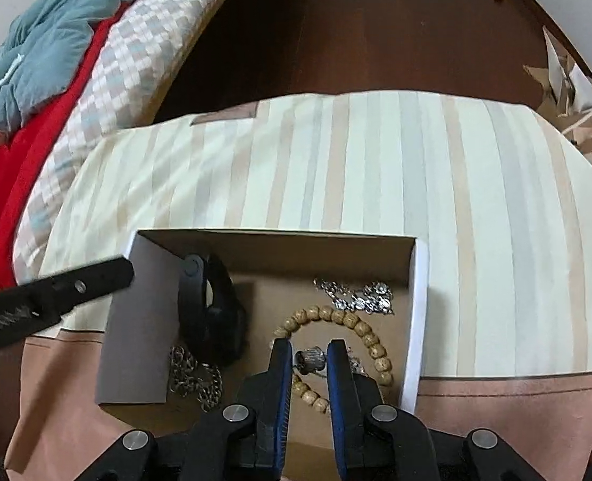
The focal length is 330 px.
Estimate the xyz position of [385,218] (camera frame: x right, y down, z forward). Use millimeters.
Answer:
(63, -16, 226)

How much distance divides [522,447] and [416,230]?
0.17 metres

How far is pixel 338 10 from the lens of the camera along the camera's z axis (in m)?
1.12

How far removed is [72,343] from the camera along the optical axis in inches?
9.85

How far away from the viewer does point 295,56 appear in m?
1.05

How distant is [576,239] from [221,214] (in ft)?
0.91

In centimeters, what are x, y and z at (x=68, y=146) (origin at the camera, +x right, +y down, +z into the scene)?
(-34.7, -15.1, 39.9)

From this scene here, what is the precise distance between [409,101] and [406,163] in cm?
6.9

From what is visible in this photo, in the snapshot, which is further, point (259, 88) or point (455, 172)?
point (259, 88)

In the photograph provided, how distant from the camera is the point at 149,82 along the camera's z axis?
48.4cm

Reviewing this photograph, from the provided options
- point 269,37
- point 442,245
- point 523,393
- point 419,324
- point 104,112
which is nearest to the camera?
point 419,324

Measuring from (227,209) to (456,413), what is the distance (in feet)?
0.75

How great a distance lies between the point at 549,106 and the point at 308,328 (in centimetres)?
67.0

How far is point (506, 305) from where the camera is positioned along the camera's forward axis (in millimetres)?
176

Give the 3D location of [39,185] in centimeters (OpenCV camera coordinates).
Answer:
(-37.5, -8.8, 36.5)

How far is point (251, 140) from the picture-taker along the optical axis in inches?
11.23

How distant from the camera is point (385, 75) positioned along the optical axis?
2.930ft

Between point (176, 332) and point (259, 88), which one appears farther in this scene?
point (259, 88)

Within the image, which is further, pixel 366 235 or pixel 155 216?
pixel 155 216

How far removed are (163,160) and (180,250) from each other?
0.14 m

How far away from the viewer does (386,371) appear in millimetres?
180

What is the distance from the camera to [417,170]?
0.23 metres

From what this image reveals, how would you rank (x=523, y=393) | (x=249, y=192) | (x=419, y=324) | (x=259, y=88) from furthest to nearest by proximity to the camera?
(x=259, y=88) > (x=249, y=192) > (x=523, y=393) > (x=419, y=324)
